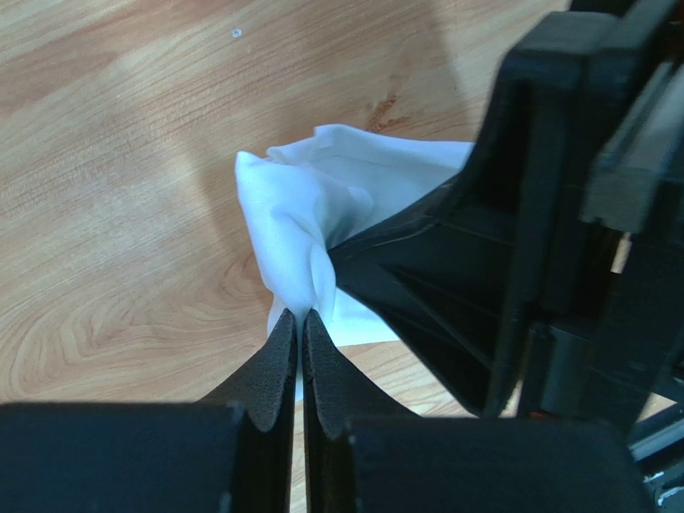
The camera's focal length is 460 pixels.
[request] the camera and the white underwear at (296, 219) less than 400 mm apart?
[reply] yes
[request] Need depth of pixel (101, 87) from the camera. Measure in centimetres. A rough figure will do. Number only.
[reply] 15
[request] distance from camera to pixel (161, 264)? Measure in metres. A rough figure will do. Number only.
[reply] 0.17
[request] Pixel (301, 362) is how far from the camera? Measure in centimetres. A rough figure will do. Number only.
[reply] 11
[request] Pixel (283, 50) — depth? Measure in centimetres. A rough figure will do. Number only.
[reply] 16
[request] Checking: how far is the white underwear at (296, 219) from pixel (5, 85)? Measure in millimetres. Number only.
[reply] 107
